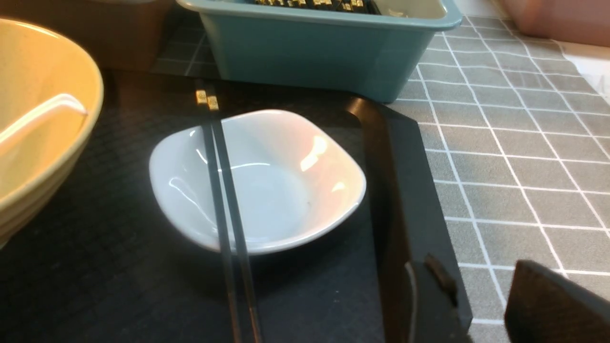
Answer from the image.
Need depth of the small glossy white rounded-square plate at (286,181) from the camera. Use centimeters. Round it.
about 32 centimeters

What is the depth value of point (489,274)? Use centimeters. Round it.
about 28 centimeters

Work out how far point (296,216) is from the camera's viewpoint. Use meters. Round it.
about 0.30 meters

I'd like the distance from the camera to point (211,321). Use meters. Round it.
about 0.24 meters

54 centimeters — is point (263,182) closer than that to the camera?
yes

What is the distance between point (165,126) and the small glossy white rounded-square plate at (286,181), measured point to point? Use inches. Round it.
about 5 inches

